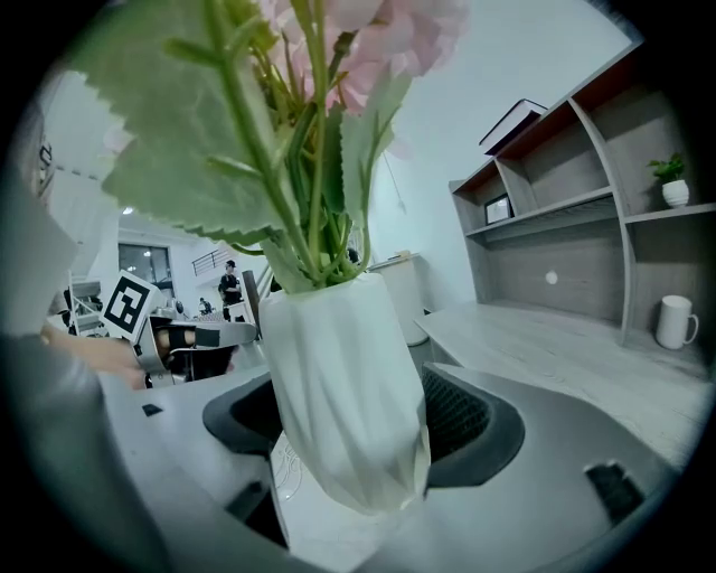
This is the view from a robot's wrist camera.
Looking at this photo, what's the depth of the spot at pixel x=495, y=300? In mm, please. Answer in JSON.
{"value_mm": 691}
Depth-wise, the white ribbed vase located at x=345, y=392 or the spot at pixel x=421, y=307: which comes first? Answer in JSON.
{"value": "white ribbed vase located at x=345, y=392"}
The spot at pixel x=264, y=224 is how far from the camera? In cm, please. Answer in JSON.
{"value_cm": 6.4}
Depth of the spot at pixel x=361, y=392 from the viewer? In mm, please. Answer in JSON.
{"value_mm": 72}
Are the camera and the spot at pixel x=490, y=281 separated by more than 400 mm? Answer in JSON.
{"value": true}
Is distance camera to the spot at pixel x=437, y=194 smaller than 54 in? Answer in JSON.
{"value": true}
